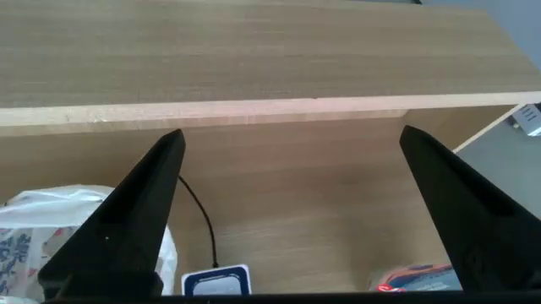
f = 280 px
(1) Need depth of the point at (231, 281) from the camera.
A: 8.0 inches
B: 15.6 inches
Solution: B
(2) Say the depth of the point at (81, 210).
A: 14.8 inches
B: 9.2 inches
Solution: A
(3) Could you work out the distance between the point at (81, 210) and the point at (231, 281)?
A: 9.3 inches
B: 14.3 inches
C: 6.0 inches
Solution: A
